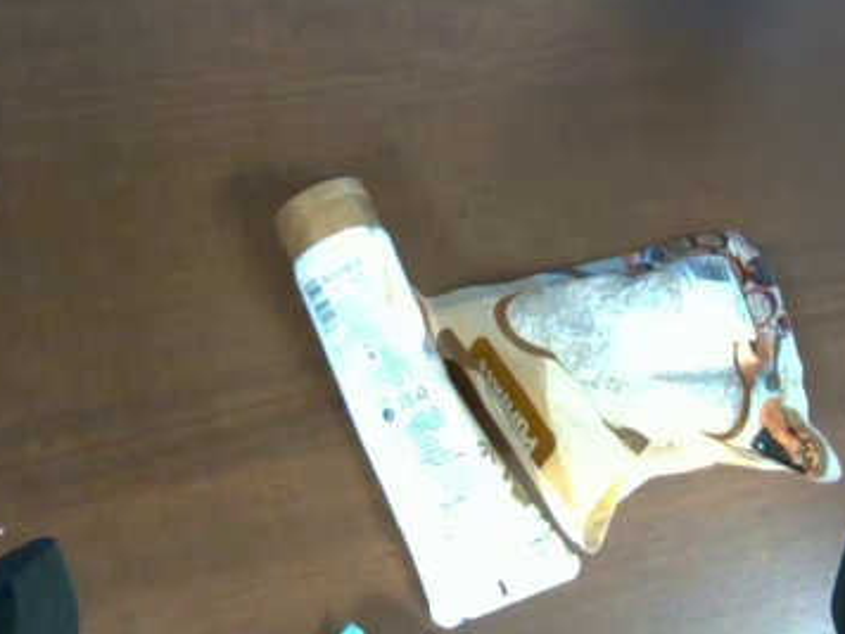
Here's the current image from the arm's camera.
[request] How far away from the fingertips is the packet at [630, 359] (cm)? Roughly is fine.
[reply] 30 centimeters
